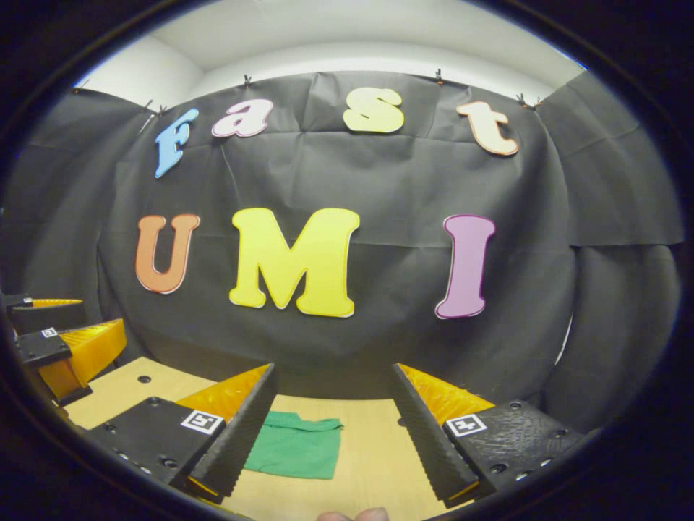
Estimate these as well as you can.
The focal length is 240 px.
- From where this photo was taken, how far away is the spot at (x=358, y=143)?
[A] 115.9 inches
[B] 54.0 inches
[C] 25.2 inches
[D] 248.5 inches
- C
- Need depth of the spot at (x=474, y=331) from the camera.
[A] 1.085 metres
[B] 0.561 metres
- B
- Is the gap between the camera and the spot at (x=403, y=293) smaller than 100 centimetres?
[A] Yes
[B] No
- A
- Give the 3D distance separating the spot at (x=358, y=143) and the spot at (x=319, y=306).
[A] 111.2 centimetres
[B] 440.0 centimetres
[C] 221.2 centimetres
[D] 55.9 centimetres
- D
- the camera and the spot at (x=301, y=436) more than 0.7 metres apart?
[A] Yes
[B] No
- B
